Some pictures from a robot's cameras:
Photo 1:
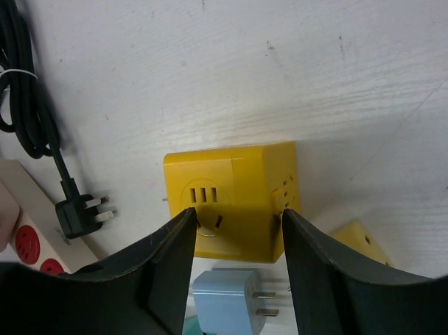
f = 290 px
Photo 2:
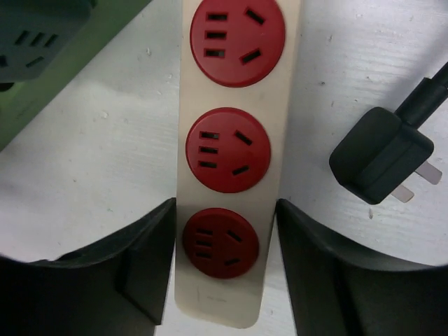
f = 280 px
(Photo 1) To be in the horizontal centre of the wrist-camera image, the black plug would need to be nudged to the right.
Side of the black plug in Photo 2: right.
